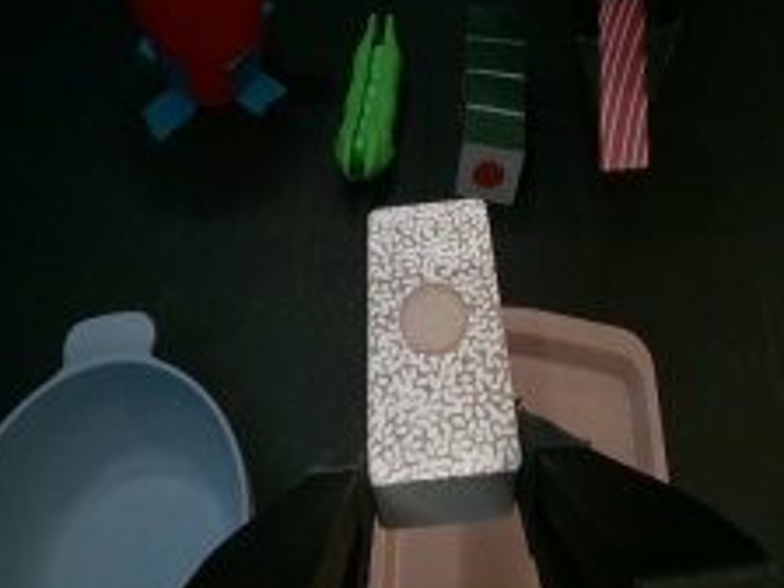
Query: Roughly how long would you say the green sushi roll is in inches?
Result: 4.0 inches.
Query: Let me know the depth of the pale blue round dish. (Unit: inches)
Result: 10.4 inches.
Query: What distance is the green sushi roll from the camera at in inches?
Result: 13.2 inches.
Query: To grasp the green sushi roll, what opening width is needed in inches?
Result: 1.2 inches.
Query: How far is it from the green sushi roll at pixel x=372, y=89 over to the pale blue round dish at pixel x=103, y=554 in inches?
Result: 9.5 inches.
